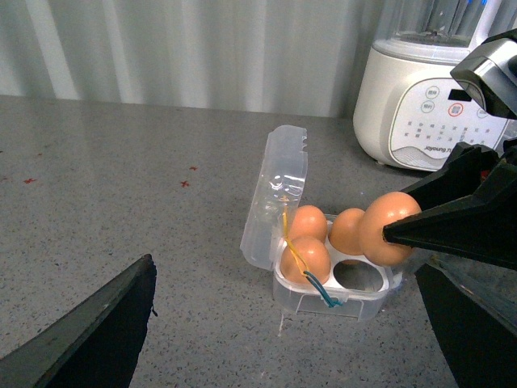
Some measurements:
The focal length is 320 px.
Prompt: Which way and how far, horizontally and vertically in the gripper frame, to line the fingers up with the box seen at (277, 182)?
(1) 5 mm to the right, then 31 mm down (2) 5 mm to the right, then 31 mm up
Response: 1

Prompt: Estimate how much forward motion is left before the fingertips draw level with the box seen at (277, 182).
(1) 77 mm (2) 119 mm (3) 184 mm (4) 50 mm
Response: 2

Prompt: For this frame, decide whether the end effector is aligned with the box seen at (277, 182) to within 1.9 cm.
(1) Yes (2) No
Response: 2

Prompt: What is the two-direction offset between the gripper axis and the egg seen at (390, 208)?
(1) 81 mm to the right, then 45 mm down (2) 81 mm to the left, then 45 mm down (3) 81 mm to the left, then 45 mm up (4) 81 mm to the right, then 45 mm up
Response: 1

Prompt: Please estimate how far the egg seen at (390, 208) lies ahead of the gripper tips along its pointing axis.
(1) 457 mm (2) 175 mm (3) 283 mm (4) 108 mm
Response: 4

